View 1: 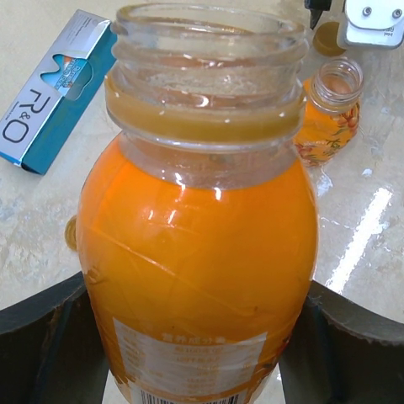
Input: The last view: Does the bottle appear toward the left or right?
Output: Right.
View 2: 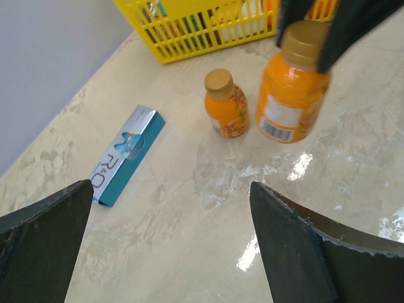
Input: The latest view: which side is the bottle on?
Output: Right.
